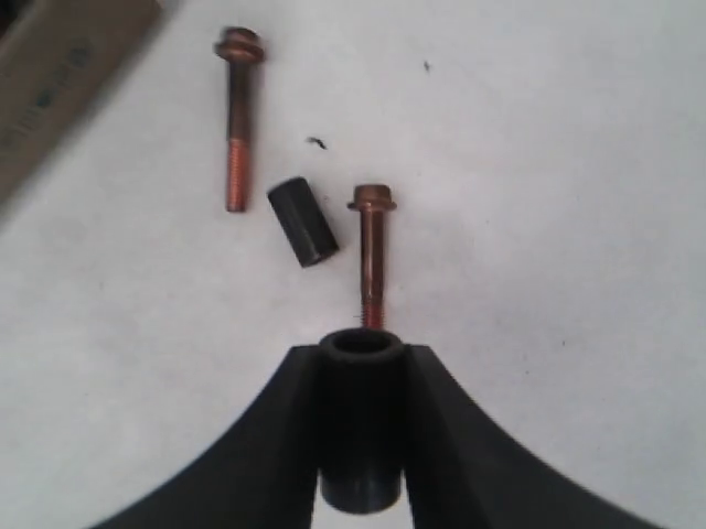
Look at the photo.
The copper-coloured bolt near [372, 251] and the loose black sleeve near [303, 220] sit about 1in from each other.
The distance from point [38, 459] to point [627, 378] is 9in.
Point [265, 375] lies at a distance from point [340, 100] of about 5in.
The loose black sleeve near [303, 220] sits 8in from the camera.
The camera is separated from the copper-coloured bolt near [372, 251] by 8in.
